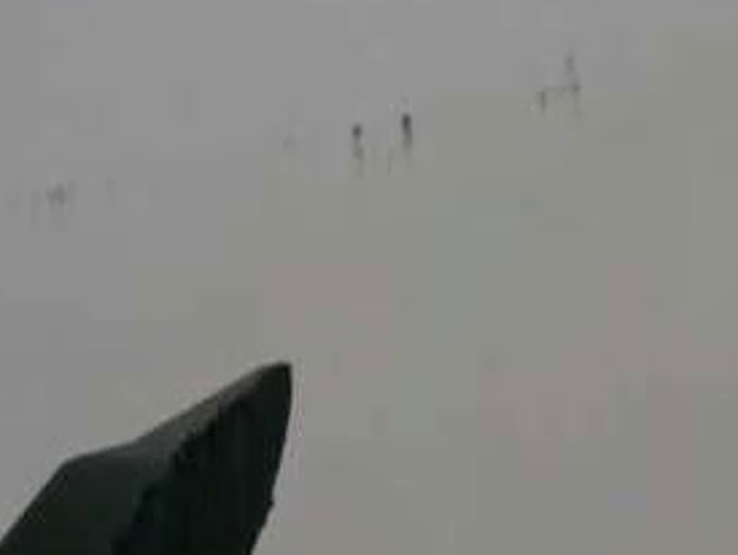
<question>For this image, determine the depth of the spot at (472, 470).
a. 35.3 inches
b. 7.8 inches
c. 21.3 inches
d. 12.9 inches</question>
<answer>c.</answer>
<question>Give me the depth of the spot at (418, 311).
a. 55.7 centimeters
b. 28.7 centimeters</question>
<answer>a.</answer>
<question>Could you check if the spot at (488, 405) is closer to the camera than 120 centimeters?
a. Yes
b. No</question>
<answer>a.</answer>
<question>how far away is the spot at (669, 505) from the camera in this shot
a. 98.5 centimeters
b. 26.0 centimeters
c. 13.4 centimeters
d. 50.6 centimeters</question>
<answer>d.</answer>
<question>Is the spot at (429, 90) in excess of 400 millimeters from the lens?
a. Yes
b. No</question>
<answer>a.</answer>
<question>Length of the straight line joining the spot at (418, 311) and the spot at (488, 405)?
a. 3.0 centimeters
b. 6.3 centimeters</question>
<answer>b.</answer>
